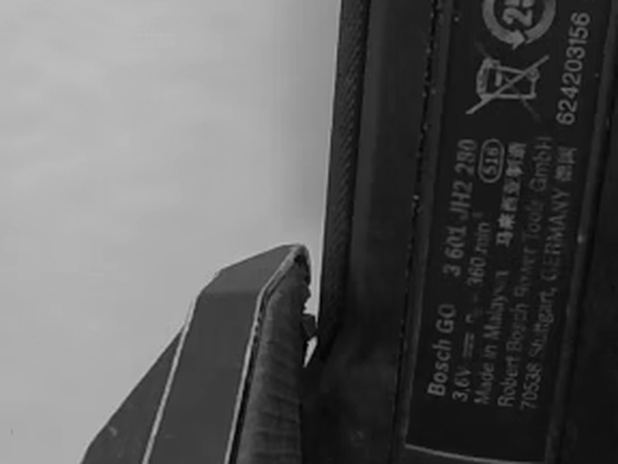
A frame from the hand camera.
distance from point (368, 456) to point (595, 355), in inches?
0.9
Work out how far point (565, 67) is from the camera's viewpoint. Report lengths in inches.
2.6
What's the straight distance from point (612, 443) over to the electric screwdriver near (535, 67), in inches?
1.4
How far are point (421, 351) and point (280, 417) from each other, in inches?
0.5
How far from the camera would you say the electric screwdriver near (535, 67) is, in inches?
2.6
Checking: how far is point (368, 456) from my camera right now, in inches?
3.2
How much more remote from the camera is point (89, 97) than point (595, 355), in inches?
1.6
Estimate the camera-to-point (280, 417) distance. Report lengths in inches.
3.0
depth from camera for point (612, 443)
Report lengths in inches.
3.0
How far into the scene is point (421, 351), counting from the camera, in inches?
3.0
